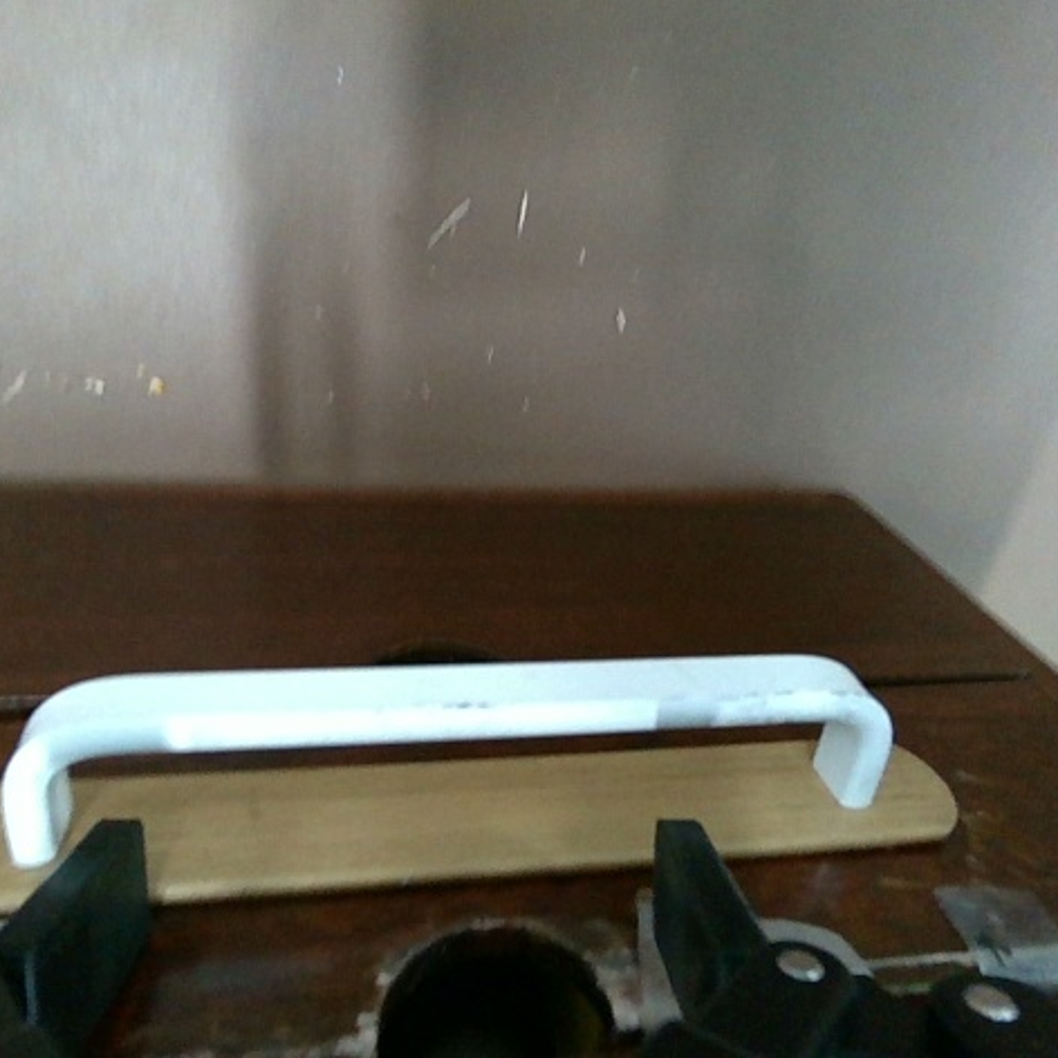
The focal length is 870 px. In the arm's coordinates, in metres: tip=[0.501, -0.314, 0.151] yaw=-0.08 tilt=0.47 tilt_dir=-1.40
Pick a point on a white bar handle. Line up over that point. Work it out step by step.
White bar handle: pixel (447, 711)
Where the gripper would land: (396, 858)
Offset right in the image ≈ 0.012 m
Offset up in the image ≈ 0.031 m
Image right, in the arm's axes = (cos(yaw), sin(yaw)) = (cos(-0.08), sin(-0.08)) = (0.997, -0.080)
Image up, in the arm's axes = (-sin(yaw), cos(yaw)) = (0.080, 0.997)
Move = offset right * image right + offset up * image up = 0.012 * (0.997, -0.080) + 0.031 * (0.080, 0.997) = (0.014, 0.030) m
Target = tip + move = (0.501, -0.314) + (0.014, 0.030) = (0.515, -0.284) m
Distance to move = sqrt(0.014^2 + 0.030^2) = 0.033 m
Lined up before the move (within 0.02 m)? 0.033 >= 0.02, so no
